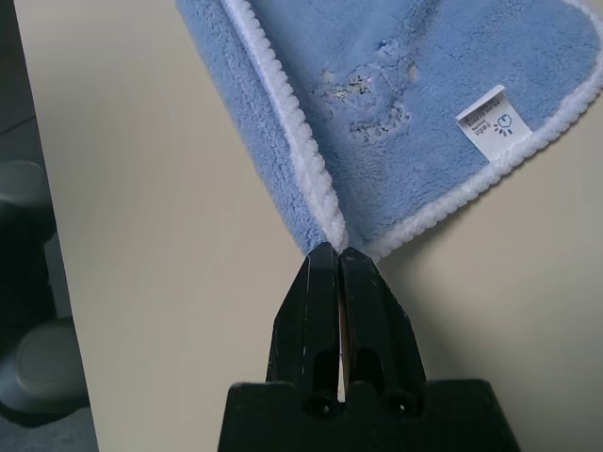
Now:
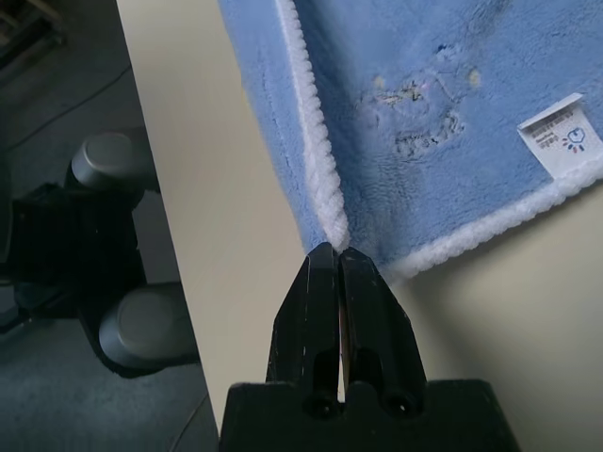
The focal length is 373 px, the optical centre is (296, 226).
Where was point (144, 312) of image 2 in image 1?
[50, 350]
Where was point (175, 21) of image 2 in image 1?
[82, 43]
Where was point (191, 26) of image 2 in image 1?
[98, 49]
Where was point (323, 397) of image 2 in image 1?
on the gripper
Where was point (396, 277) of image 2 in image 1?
hidden
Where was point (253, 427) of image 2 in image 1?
on the gripper
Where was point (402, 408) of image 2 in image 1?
on the gripper
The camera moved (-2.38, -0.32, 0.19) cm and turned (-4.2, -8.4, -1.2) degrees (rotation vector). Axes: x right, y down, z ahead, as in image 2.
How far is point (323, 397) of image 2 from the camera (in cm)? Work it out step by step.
Match in image 1: it moves with the camera, so can't triangulate
Depth ≈ 6.8 cm
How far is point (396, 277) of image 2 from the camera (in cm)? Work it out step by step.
Match in image 1: hidden, so can't triangulate
Depth ≈ 14.4 cm
